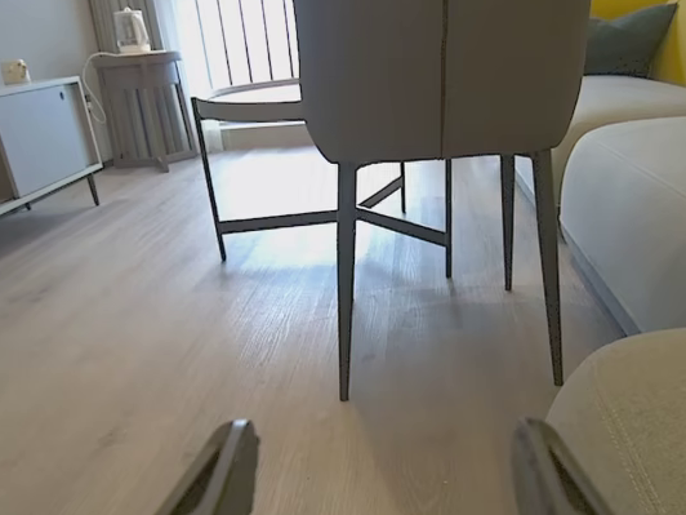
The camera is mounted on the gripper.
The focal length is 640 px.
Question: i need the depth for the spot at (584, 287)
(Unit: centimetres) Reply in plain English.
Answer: Approximately 144 cm.

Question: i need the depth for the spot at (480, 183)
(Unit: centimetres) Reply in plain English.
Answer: Approximately 245 cm.

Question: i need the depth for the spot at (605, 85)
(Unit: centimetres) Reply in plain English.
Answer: Approximately 212 cm.

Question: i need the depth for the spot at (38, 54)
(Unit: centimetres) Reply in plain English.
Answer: Approximately 311 cm.

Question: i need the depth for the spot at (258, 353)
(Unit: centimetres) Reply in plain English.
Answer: Approximately 133 cm.

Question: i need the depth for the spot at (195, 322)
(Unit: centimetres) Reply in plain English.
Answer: Approximately 153 cm.

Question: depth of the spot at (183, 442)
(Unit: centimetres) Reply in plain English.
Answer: 105 cm or so.

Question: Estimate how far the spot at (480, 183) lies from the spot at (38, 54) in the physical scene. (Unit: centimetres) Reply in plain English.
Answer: Looks like 214 cm.

